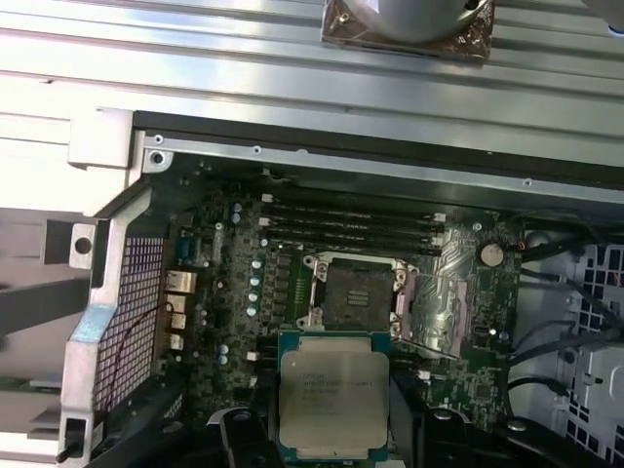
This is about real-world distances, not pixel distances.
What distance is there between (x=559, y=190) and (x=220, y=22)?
1.073 feet

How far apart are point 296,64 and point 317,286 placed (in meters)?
0.209

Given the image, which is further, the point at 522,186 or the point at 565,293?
the point at 565,293

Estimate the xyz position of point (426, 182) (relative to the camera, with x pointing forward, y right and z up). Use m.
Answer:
(0.204, 0.061, 0.030)

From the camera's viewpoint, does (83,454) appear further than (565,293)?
No

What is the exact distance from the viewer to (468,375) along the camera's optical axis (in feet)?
1.134

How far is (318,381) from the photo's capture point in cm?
15.1

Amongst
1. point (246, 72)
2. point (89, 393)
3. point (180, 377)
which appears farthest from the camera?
point (246, 72)

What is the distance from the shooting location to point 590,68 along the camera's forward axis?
36.8 cm

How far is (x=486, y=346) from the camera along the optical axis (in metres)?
0.344

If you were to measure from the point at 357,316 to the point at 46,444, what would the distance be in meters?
0.315

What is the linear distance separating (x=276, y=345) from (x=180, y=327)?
8.3 cm

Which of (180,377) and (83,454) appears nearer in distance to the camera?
(83,454)

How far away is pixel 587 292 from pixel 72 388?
1.314ft

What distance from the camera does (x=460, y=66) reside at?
368 mm

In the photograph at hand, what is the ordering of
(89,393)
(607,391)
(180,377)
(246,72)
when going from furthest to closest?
(246,72), (180,377), (607,391), (89,393)

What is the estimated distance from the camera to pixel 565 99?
1.208 feet

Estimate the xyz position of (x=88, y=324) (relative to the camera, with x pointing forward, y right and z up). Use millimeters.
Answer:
(199, -116, -44)

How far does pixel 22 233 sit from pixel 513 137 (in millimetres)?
470

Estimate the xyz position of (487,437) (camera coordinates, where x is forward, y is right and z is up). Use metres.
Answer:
(0.109, 0.050, -0.056)

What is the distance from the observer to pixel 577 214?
0.321 m

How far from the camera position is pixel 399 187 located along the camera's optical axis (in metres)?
0.300

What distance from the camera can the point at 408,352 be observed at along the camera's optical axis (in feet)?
1.129
